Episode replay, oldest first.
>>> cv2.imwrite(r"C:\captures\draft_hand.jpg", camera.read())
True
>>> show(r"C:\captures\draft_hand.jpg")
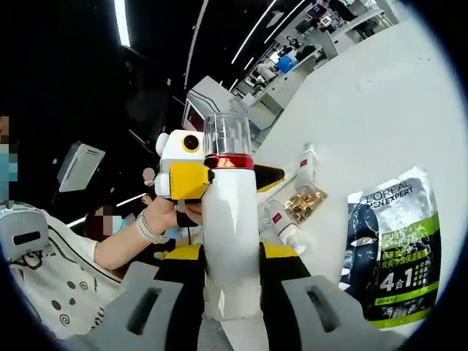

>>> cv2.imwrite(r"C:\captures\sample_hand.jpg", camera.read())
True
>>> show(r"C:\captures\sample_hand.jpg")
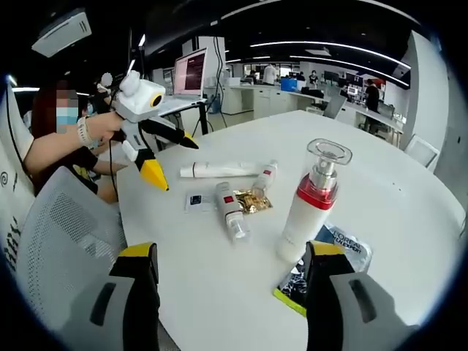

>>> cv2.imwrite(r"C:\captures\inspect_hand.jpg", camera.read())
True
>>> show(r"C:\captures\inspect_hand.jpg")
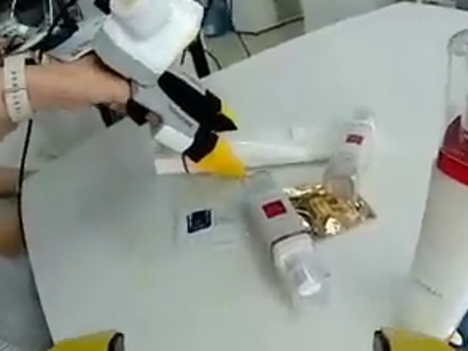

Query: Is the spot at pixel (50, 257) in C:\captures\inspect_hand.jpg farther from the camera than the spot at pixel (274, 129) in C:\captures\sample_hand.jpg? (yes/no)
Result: No
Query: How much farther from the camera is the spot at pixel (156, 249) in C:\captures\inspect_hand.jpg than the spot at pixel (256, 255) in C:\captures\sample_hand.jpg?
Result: 0.077 metres
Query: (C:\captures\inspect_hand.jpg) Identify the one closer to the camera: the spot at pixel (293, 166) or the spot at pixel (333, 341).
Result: The spot at pixel (333, 341)
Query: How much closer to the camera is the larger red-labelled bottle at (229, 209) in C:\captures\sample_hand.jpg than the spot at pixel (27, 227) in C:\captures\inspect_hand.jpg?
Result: 0.106 metres
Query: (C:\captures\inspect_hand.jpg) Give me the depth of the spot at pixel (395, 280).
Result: About 0.201 metres
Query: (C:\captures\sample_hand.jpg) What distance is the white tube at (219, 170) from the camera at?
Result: About 0.353 metres
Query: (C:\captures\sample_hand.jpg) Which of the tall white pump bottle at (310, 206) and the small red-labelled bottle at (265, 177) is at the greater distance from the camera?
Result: The small red-labelled bottle
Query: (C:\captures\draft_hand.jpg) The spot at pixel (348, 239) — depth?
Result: About 0.124 metres
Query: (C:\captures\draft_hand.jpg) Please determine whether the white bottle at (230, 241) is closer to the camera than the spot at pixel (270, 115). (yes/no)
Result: Yes
